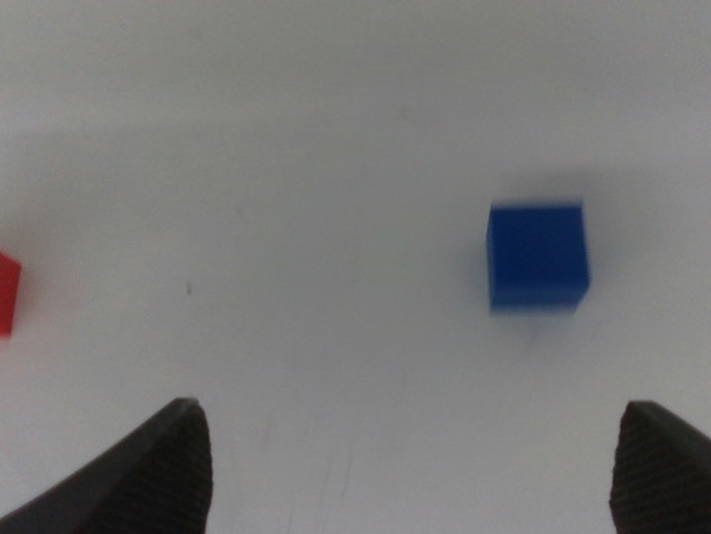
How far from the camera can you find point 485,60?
0.475 meters

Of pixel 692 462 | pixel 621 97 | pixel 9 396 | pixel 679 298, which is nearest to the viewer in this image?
pixel 692 462

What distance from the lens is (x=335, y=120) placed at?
1.540 ft

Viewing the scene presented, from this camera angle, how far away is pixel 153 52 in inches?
20.08

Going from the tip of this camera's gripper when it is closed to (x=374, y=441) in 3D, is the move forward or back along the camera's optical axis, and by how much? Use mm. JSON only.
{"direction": "forward", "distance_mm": 267}

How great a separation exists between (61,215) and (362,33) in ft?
0.820

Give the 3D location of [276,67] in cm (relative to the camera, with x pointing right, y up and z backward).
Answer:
(-5.8, 14.6, -49.3)

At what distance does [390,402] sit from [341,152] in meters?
0.175

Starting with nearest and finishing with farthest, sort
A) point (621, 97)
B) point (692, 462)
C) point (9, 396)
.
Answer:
1. point (692, 462)
2. point (9, 396)
3. point (621, 97)

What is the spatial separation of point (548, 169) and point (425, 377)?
16.0 centimetres

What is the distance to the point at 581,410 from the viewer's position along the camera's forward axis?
378 mm

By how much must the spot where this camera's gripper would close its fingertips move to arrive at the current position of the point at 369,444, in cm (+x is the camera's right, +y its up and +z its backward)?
(-0.1, -6.9, -26.7)

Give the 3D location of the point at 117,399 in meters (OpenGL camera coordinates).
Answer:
(-0.145, -0.081, -0.412)

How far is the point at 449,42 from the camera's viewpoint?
1.587 ft

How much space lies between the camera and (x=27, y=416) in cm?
41.5

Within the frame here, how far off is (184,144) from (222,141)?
2.8cm

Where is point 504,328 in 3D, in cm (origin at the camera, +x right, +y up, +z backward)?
(9.0, -3.7, -40.1)

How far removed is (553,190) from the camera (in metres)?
0.430

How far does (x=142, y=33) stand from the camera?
518 millimetres

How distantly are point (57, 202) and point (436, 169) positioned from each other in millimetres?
262

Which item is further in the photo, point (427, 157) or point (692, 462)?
point (427, 157)

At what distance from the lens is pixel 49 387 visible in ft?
1.379

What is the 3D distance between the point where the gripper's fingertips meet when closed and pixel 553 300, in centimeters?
28.1

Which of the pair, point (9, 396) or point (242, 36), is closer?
point (9, 396)

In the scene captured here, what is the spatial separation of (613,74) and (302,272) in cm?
25.1

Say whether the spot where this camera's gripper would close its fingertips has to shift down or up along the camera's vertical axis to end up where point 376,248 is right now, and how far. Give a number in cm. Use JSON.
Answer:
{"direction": "up", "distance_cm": 4.5}

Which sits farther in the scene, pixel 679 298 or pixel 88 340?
pixel 88 340
